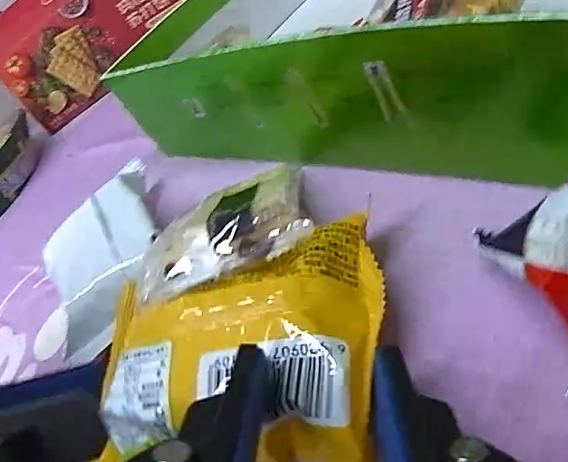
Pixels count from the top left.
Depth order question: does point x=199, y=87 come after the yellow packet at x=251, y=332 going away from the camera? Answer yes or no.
yes
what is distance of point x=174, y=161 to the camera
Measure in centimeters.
29.5 cm
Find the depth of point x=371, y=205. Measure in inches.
7.4 in
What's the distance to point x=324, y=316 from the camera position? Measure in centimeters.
12.9 cm
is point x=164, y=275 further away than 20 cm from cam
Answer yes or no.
no
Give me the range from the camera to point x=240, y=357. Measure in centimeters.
11.4 cm
